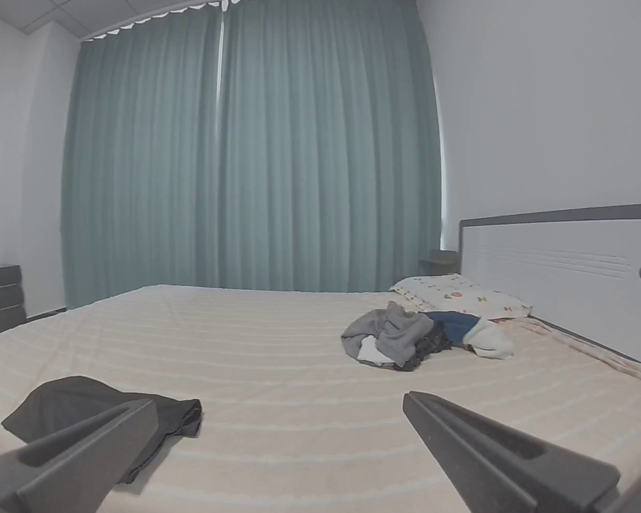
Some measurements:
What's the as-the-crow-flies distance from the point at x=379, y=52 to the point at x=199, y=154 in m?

1.6

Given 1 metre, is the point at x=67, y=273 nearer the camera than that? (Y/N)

N

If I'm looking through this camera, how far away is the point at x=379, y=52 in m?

1.8

